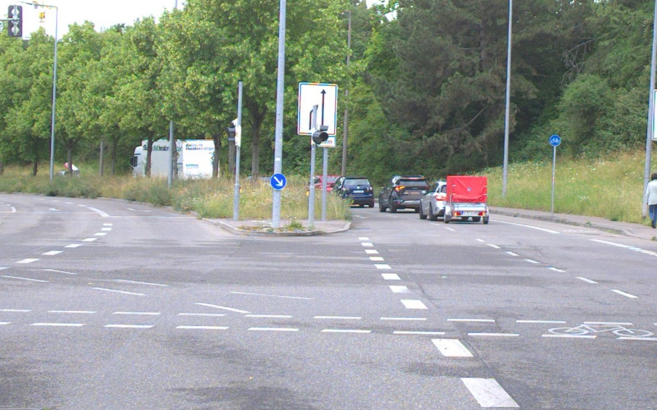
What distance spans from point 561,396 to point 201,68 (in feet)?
167

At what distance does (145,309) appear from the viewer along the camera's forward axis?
18.7 m

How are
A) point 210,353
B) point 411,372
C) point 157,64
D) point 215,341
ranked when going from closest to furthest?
1. point 411,372
2. point 210,353
3. point 215,341
4. point 157,64

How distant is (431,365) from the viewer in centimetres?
1341

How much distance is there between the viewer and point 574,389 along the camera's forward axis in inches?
470

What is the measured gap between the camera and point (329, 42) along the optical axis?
62605mm

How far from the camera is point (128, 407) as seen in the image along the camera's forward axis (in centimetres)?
1081

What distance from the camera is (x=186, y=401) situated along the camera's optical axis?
36.6ft

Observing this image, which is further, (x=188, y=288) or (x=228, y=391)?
(x=188, y=288)

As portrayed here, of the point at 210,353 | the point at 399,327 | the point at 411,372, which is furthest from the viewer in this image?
the point at 399,327

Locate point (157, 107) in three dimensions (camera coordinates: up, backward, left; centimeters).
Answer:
(451, -7920, 793)

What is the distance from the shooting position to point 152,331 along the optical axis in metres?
16.1

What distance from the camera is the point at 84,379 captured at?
12.0 metres

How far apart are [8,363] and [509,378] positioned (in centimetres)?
381

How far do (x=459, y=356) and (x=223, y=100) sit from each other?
47654 mm

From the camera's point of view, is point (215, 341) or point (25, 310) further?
point (25, 310)

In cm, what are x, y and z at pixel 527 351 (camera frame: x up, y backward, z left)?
(-123, -1441, -168)

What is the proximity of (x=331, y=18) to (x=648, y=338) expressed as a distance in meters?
46.9

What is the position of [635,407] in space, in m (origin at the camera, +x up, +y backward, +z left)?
(-1.32, -11.13, -2.01)

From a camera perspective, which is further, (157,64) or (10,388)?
(157,64)

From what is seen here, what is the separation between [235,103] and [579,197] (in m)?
16.0

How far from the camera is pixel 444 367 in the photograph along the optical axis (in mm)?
13300

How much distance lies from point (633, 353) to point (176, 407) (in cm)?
514
